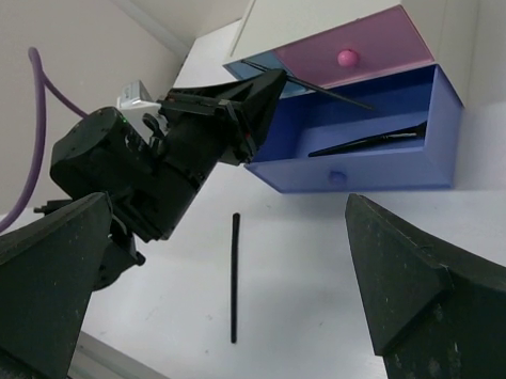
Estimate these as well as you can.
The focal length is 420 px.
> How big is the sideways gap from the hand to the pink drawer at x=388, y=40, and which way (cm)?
Should be 13.9 cm to the right.
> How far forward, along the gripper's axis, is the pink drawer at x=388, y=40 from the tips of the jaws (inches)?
About 9.7 in, forward only.
